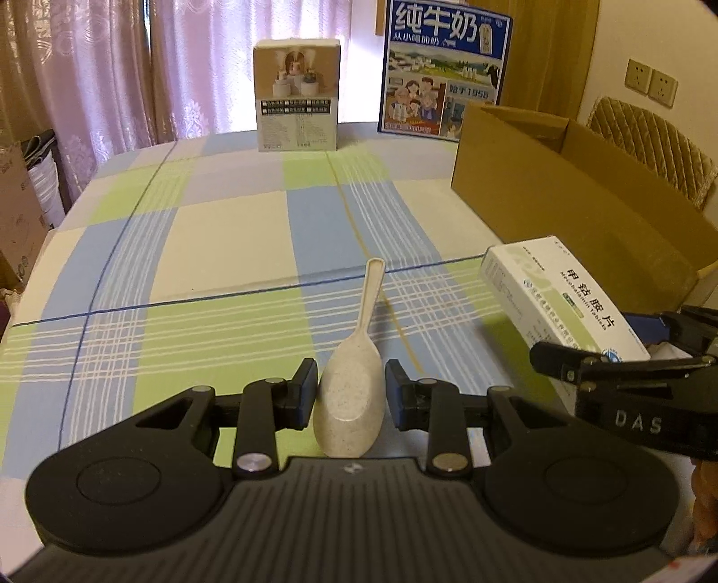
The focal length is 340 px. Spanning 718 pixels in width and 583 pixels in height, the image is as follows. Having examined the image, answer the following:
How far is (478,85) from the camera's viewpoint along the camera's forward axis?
1.586ft

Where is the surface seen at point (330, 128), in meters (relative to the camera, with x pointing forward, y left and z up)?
(0.472, 0.036, 0.240)

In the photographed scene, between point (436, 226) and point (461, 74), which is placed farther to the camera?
point (461, 74)

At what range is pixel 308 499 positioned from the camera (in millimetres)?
50

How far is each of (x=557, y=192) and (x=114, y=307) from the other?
16.17 inches

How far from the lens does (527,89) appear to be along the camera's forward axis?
653mm

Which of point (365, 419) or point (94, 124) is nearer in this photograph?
point (365, 419)

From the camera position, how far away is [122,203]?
0.375 meters

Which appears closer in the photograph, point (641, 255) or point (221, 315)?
point (641, 255)

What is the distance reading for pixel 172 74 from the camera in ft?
3.131

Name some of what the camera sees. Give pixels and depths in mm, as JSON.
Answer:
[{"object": "speckled spoon", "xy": [349, 399], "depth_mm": 139}]

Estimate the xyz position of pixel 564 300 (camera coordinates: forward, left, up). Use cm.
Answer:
(16.5, -12.1, -0.8)

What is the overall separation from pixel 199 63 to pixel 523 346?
4.579 feet

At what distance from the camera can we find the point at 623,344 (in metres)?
0.143

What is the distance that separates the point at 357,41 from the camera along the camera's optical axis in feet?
3.500

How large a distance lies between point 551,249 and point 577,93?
89.0 cm

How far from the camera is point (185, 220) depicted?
1.140ft

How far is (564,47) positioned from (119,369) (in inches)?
42.27
